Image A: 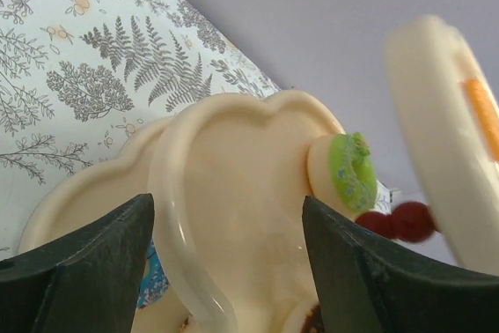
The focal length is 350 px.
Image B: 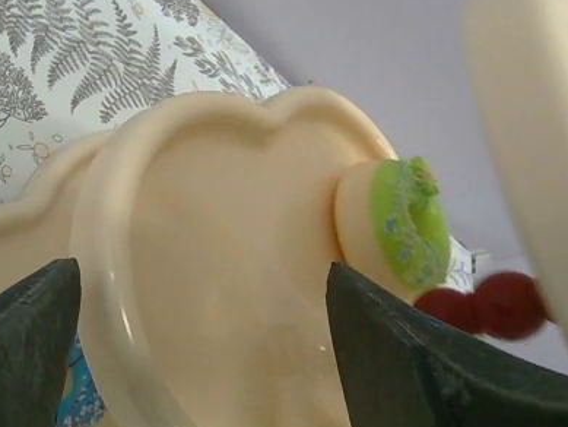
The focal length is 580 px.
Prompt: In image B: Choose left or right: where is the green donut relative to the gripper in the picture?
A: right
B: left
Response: A: right

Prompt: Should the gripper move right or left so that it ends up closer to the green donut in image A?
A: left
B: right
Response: B: right

